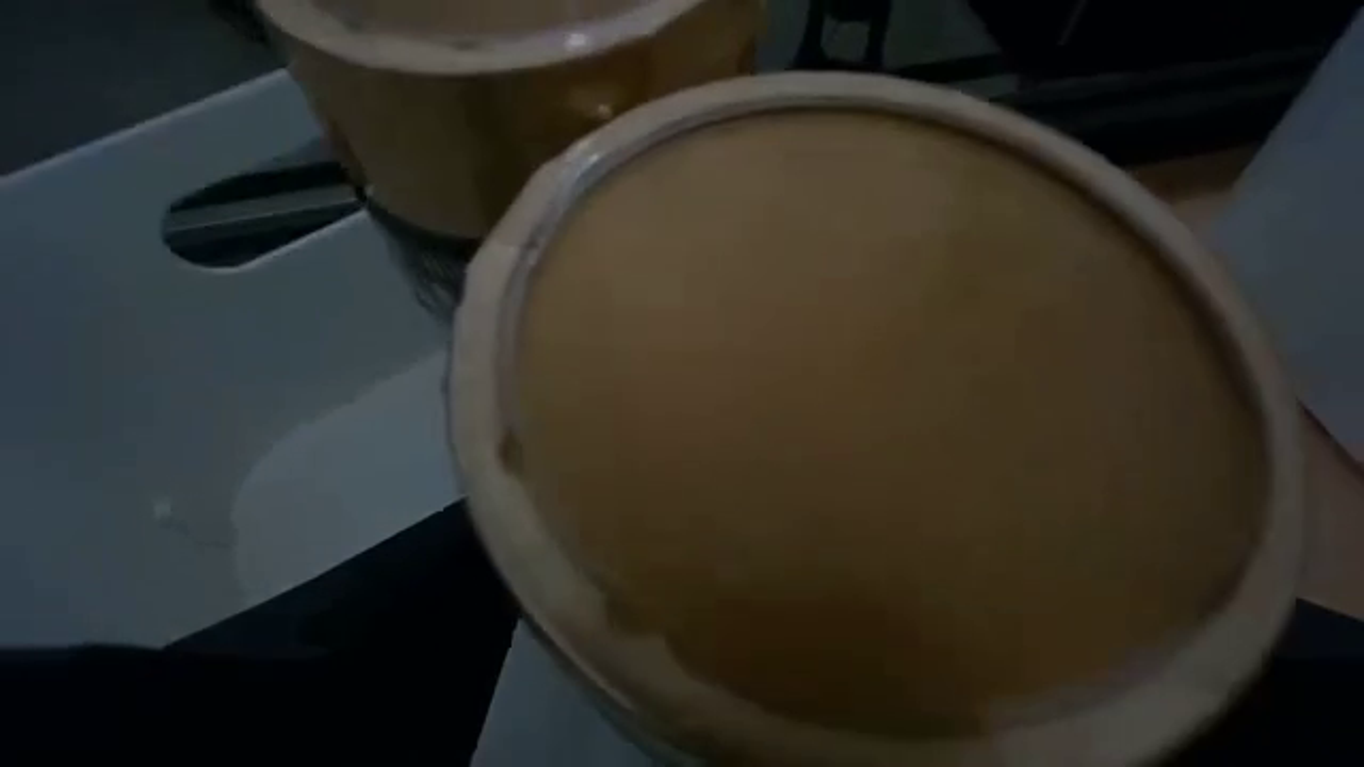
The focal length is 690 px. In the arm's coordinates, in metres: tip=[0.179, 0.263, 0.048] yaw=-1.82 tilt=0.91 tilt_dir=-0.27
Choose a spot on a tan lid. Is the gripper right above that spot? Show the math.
Tan lid: at (896, 405)
Where the gripper would land: (750, 509)
Gap right in the image ≈ 0.011 m
Gap up in the image ≈ -0.007 m, after correcting for the viewing angle (in raw pixels, the point is above the landing spot)
Image right, in the arm's axes = (cos(yaw), sin(yaw)) = (cos(-1.82), sin(-1.82)) = (-0.247, -0.969)
Image up, in the arm's axes = (-sin(yaw), cos(yaw)) = (0.969, -0.247)
Move = gap right · image right + gap up · image up = 0.011 · (-0.247, -0.969) + (-0.007) · (0.969, -0.247) = (-0.009, -0.009) m
Goal = tip + move = (0.179, 0.263) + (-0.009, -0.009) = (0.170, 0.254) m
Length of the move = √((-0.009)² + (-0.009)²) = 0.013 m
Lined up (within 0.02 m)? 0.013 < 0.02, so yes
